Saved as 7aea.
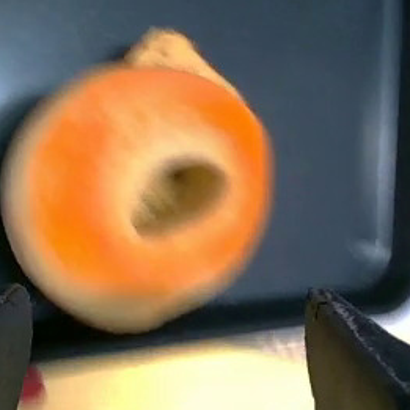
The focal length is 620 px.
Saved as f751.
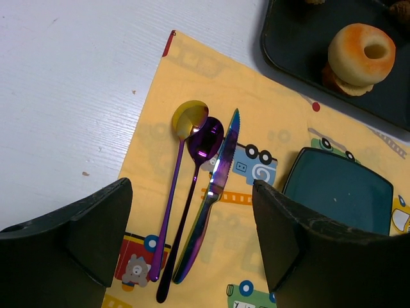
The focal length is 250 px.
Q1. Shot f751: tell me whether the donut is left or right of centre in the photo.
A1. right

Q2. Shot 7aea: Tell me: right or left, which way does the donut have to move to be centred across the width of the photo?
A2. right

